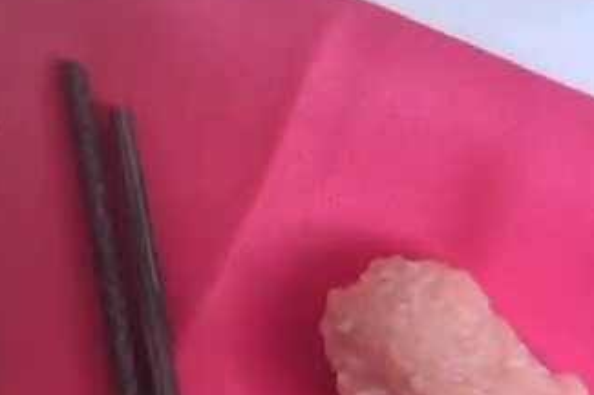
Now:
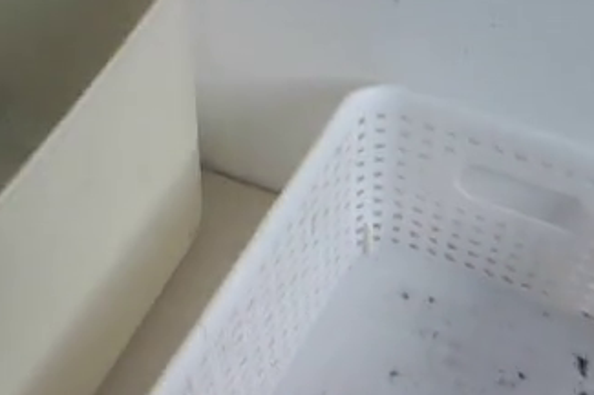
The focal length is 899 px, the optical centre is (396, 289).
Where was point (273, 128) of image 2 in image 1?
out of view
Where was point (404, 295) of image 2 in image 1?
out of view
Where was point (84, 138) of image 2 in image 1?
out of view
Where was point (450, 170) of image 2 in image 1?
out of view
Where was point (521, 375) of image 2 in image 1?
out of view
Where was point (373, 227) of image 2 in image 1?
out of view
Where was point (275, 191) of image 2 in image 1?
out of view
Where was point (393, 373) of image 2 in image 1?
out of view
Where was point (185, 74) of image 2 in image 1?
out of view
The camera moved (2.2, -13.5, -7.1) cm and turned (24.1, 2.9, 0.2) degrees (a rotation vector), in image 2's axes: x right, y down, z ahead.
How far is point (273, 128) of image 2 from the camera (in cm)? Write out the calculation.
Match in image 1: out of view, so can't triangulate
Estimated depth ≈ 38.6 cm
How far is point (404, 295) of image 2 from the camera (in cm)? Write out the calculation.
Match in image 1: out of view, so can't triangulate
Estimated depth ≈ 38.7 cm
